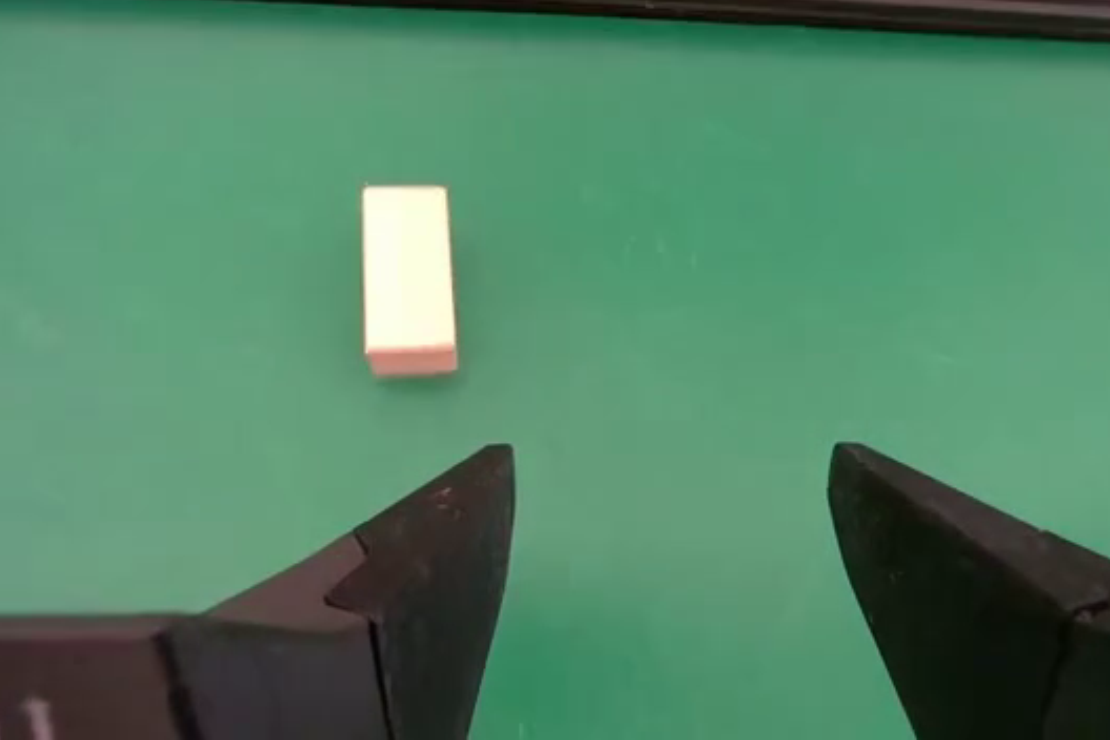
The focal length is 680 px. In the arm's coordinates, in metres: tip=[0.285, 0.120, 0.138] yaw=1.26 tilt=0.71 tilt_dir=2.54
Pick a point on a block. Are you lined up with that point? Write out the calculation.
Block: at (404, 211)
Where the gripper would land if it went straight down: (546, 547)
Offset right in the image ≈ -0.056 m
Offset up in the image ≈ 0.109 m
Image right, in the arm's axes = (cos(yaw), sin(yaw)) = (cos(1.26), sin(1.26)) = (0.306, 0.952)
Image up, in the arm's axes = (-sin(yaw), cos(yaw)) = (-0.952, 0.306)
Move = offset right · image right + offset up · image up = -0.056 · (0.306, 0.952) + 0.109 · (-0.952, 0.306) = (-0.121, -0.020) m
Target = tip + move = (0.285, 0.120) + (-0.121, -0.020) = (0.164, 0.100) m
Length of the move = √((-0.121)² + (-0.020)²) = 0.123 m
Lined up (within 0.02 m)? 0.123 ≥ 0.02, so no
